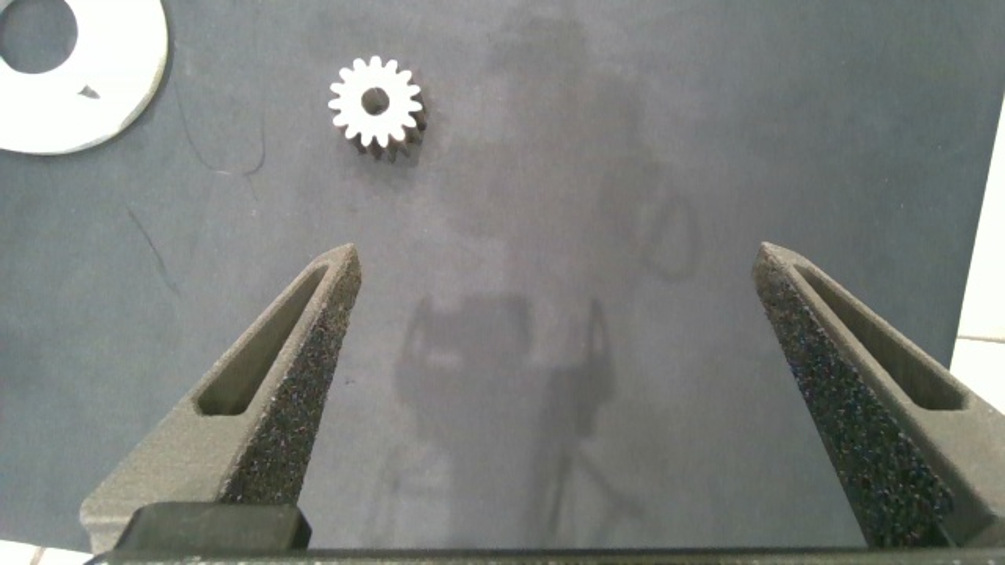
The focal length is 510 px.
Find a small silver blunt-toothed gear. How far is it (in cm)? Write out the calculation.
Position in the image: (379, 107)
Endpoints: (342, 69), (415, 142)
Size in pixels = √((415 − 342)² + (142 − 69)²) = 103 px
True size ≈ 5.5 cm
Distance from the camera = focal length × true size ÷ size in pixels = 510 × 5.5 ÷ 103 = 27.2 cm
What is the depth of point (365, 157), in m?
0.31
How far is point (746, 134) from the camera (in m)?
0.32
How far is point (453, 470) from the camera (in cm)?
30.9
